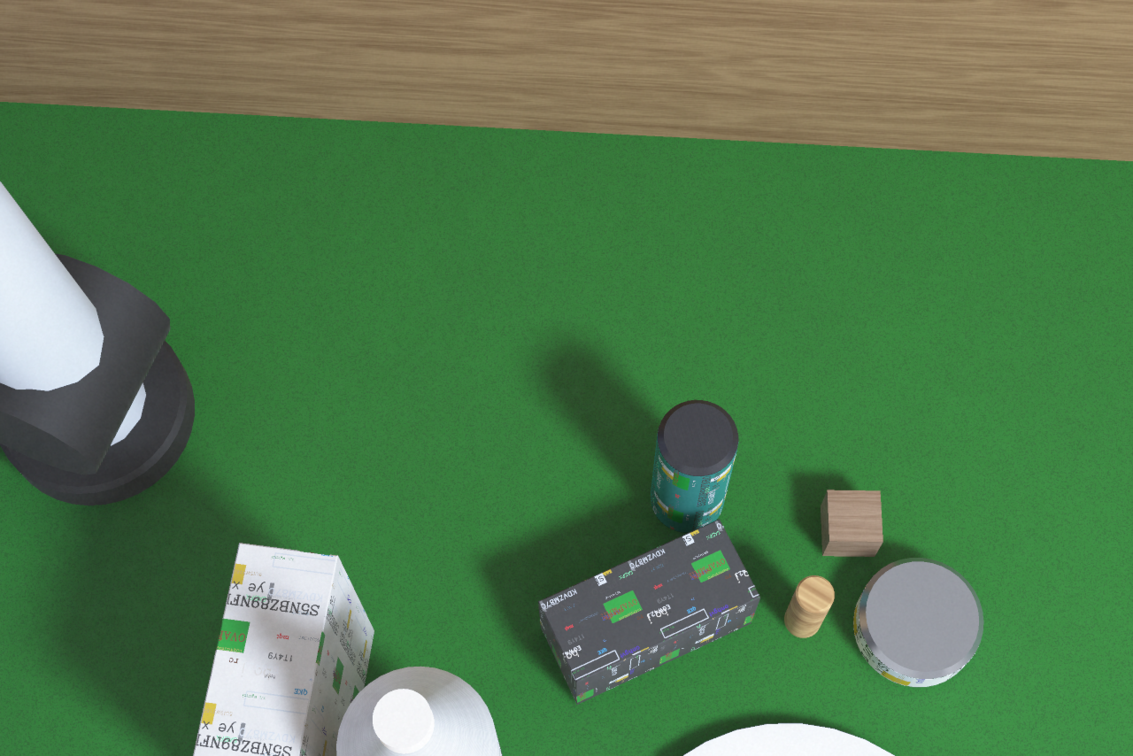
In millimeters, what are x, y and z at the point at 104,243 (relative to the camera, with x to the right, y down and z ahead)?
(-357, -104, 1307)

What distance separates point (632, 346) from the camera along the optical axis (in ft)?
4.17

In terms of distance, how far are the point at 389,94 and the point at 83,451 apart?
0.38 meters

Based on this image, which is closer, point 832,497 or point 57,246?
point 832,497

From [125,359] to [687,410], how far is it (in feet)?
1.24

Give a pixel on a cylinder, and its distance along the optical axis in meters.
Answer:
(809, 606), 1.119 meters

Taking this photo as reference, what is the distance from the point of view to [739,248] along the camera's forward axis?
1300 millimetres

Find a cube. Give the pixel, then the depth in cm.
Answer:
(851, 523), 117.7 cm

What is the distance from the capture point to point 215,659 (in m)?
0.99

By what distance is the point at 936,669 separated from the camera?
3.741 feet

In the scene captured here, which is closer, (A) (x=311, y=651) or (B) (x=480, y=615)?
(A) (x=311, y=651)

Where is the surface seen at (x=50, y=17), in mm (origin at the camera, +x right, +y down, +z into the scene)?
(-378, -264, 1239)

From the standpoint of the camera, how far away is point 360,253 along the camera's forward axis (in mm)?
1302

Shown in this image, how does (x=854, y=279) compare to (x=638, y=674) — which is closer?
(x=638, y=674)

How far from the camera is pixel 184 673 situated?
118.0cm

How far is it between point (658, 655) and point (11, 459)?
0.48 meters

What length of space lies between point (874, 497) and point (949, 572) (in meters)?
0.07

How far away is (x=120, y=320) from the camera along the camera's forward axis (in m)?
1.13

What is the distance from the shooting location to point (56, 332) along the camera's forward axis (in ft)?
3.47
